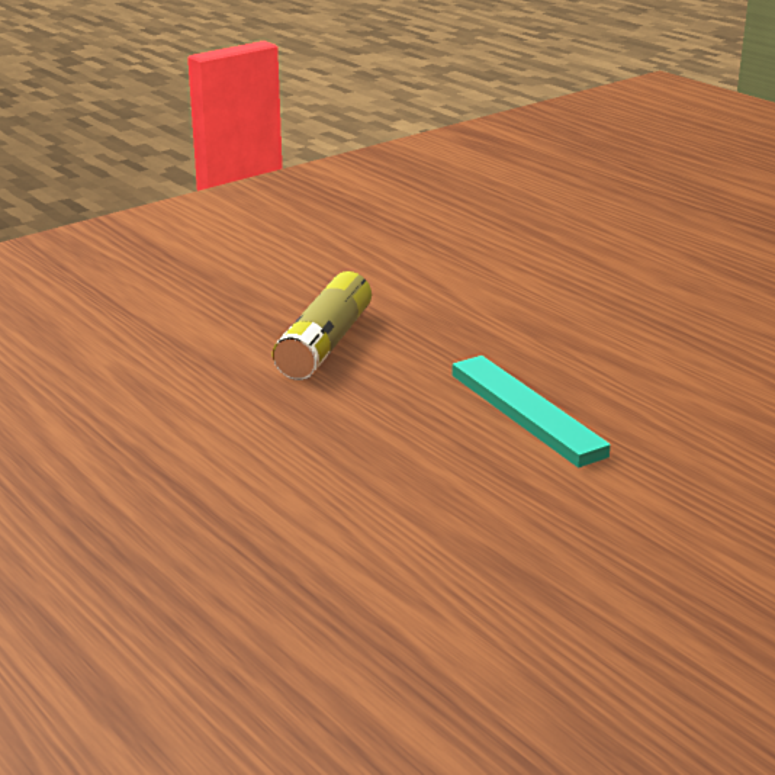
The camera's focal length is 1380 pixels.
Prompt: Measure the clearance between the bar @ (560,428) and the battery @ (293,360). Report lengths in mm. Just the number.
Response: 47

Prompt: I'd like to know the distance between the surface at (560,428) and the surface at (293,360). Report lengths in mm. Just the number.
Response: 107

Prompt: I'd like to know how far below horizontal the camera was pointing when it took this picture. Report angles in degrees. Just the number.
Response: 29

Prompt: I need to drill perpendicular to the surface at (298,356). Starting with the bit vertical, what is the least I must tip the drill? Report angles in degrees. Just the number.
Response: 90

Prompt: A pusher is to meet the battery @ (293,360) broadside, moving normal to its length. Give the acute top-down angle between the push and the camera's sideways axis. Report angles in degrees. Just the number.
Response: 18

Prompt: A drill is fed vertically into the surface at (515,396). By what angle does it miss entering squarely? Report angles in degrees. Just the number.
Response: 1

